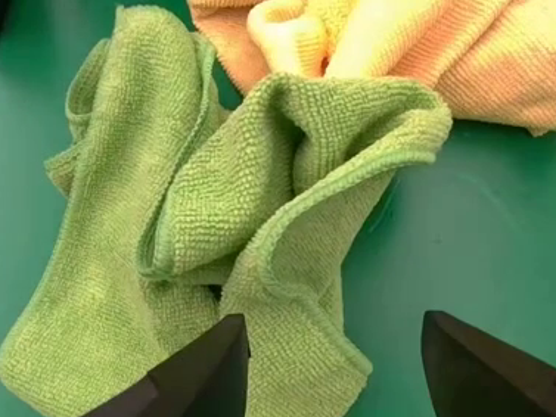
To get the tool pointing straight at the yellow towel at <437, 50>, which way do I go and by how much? 0.049 metres right, 0.067 metres up
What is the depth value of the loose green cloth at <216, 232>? 0.156 metres
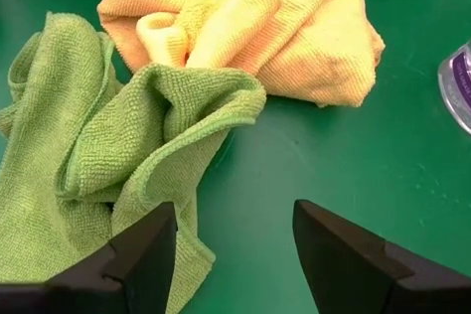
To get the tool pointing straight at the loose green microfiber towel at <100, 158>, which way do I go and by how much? 0.060 metres left, 0.004 metres up
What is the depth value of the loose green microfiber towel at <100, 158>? 0.156 metres
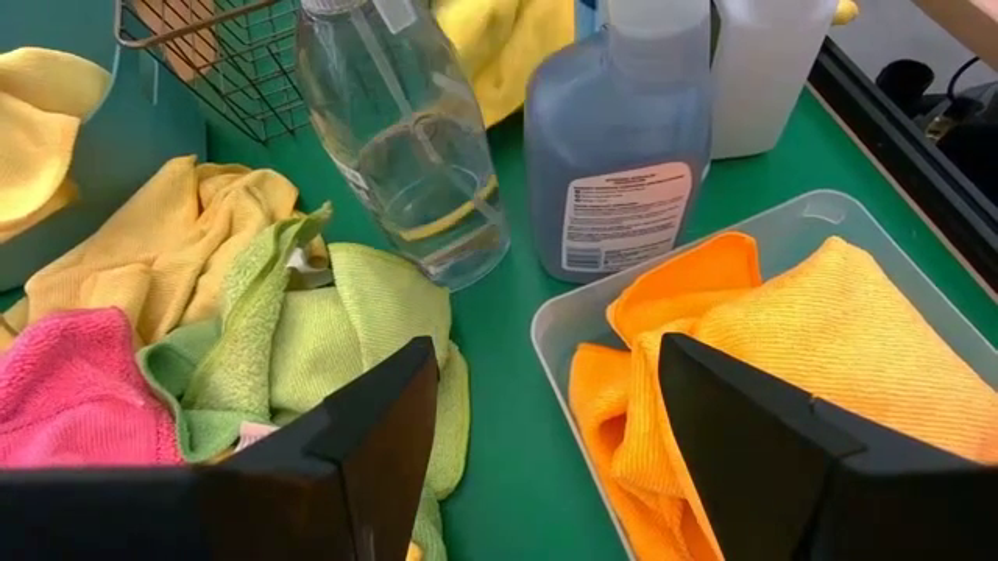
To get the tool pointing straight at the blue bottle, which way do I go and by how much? 0.044 metres right, 0.026 metres up
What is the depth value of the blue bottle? 0.232 metres
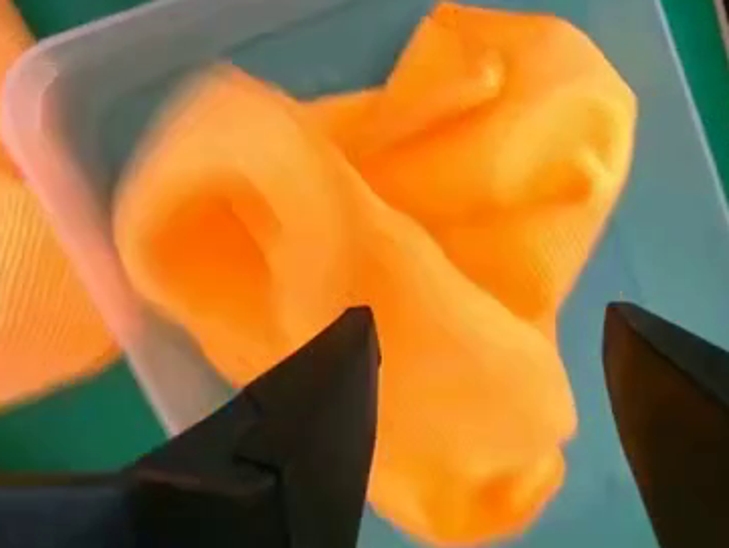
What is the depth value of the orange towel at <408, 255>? 0.164 metres
